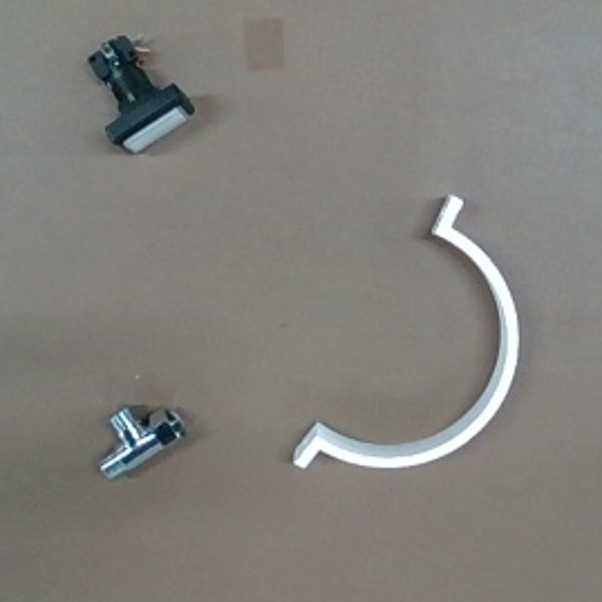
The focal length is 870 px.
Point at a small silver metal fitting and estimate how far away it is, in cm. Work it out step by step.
Location: (151, 435)
Edges: (119, 410), (149, 457)
Size in the image = sqrt((149 - 119)^2 + (457 - 410)^2) = 56 px
Physical size ≈ 3.6 cm
Depth = focal length * physical size / size in the image = 870 * 3.6 / 56 = 55.9 cm
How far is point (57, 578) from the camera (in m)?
0.58
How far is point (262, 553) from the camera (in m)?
0.58
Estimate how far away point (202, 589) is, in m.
0.58
